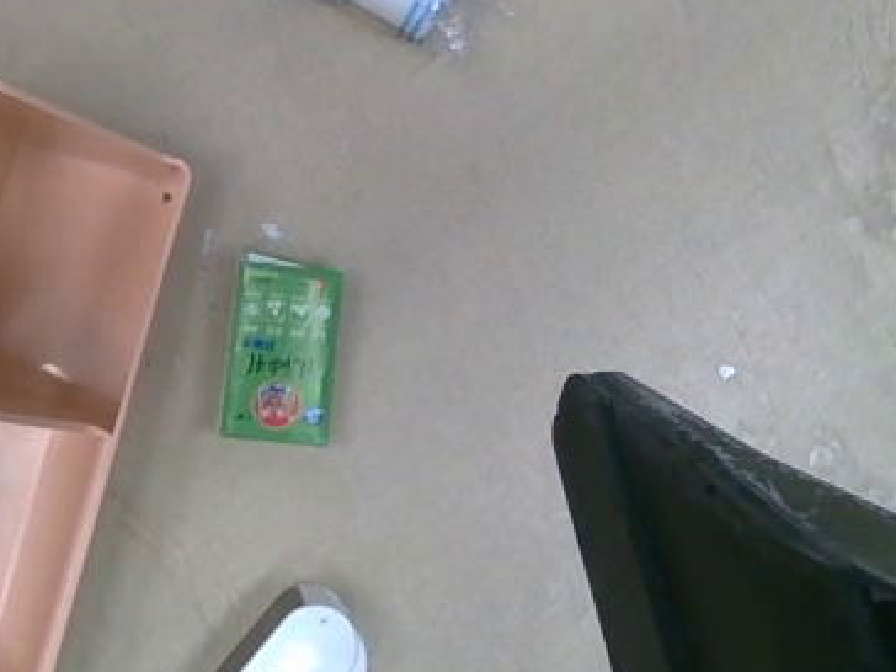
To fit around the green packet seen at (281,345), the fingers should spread 3.4 cm.
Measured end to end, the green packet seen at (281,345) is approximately 5.7 cm.
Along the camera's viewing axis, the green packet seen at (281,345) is 33.5 cm out.
